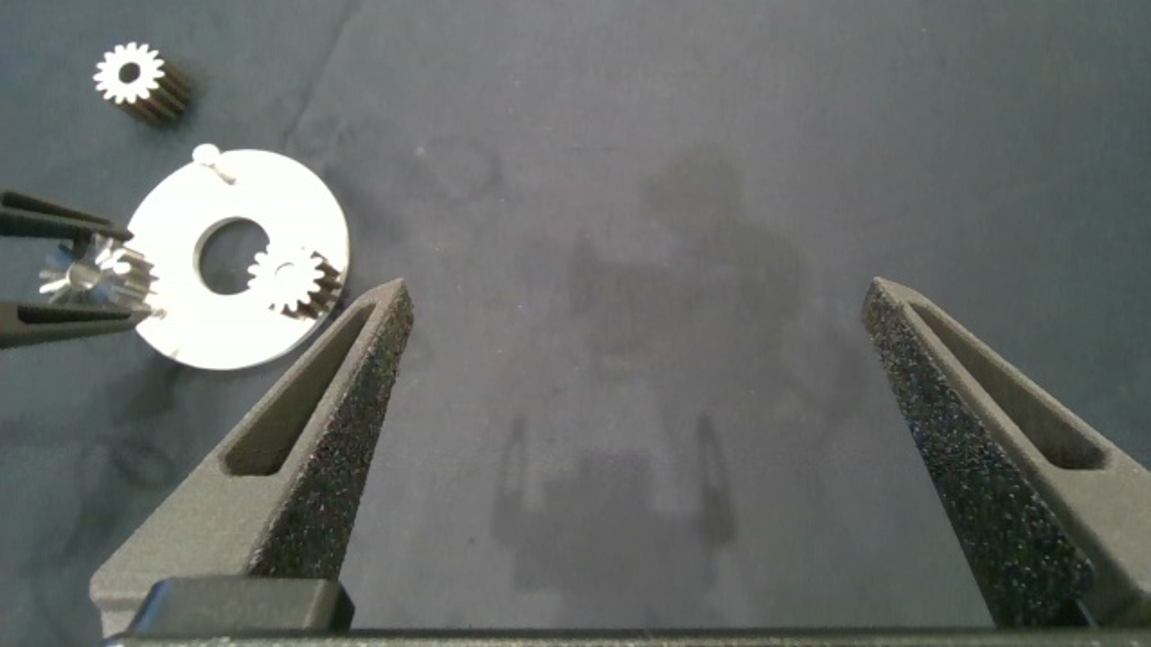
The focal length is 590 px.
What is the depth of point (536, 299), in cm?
34.7
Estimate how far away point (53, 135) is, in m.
0.377
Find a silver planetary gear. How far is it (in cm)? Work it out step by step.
Pixel: (98, 272)
Opposite edges: (94, 303), (99, 235)
Size in pixels = sqrt((99 - 94)^2 + (303 - 235)^2) = 68 px
True size ≈ 3.6 cm
Depth = focal length * true size / size in pixels = 590 * 3.6 / 68 = 31.2 cm
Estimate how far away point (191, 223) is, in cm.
35.4
